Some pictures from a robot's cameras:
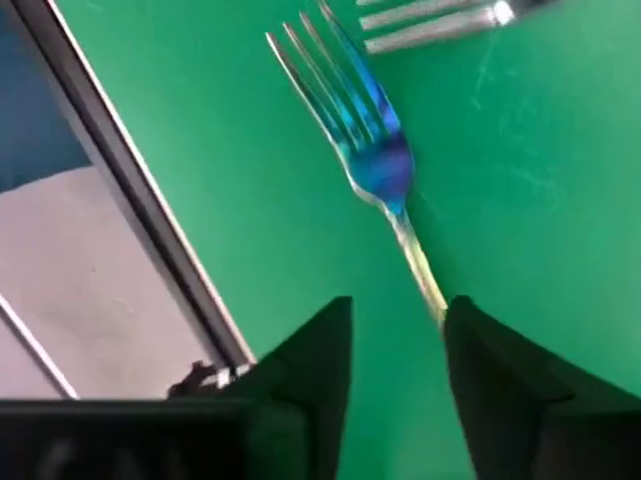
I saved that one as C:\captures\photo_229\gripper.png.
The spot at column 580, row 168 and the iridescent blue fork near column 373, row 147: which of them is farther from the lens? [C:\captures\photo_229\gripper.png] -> iridescent blue fork near column 373, row 147
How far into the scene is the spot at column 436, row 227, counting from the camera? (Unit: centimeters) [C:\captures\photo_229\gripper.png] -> 16
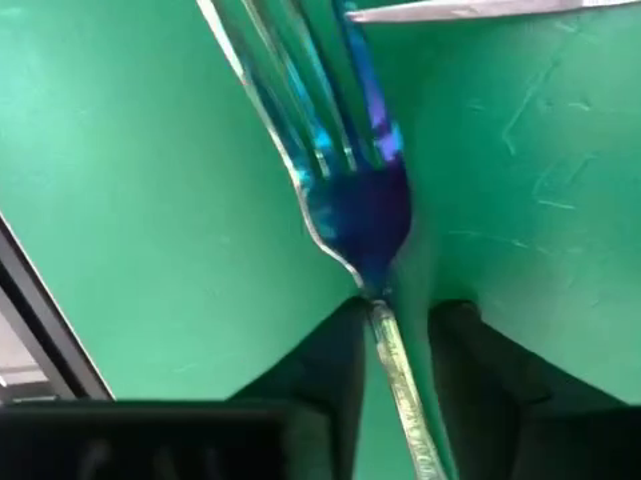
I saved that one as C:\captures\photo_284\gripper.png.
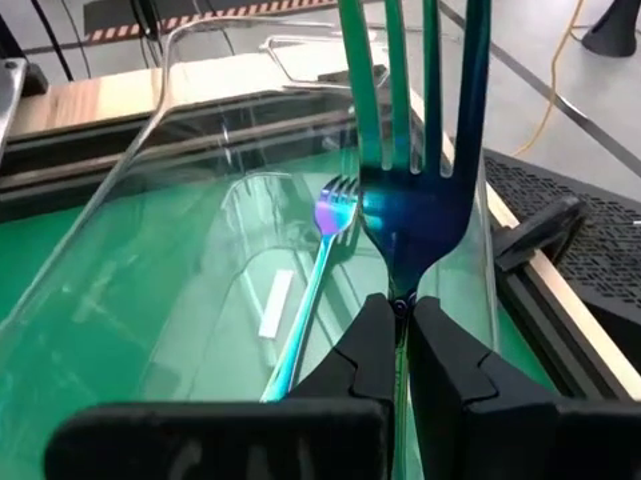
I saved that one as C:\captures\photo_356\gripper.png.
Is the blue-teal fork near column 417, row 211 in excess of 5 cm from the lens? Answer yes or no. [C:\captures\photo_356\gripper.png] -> Yes
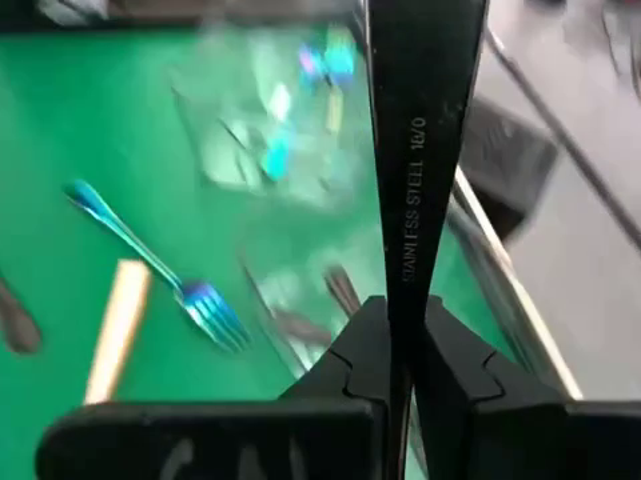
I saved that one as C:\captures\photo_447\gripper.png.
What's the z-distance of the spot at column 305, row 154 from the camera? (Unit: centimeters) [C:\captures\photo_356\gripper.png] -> 33
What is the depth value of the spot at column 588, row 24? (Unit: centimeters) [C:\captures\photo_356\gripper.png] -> 222
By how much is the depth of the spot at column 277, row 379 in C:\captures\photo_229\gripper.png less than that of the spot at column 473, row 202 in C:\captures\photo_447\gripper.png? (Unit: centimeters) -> 36
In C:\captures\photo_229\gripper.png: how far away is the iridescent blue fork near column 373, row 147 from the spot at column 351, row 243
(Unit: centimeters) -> 4
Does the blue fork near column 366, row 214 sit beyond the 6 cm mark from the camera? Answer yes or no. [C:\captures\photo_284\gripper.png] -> Yes
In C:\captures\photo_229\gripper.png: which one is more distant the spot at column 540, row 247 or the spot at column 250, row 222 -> spot at column 250, row 222
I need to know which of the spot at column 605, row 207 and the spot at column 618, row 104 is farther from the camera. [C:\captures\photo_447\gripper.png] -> spot at column 618, row 104
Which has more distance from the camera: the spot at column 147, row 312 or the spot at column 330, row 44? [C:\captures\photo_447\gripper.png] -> spot at column 330, row 44
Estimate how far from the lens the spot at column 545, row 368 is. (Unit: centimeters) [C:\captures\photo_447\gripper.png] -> 35
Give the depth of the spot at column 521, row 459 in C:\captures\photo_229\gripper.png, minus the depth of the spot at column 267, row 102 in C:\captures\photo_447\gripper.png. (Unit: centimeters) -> -40
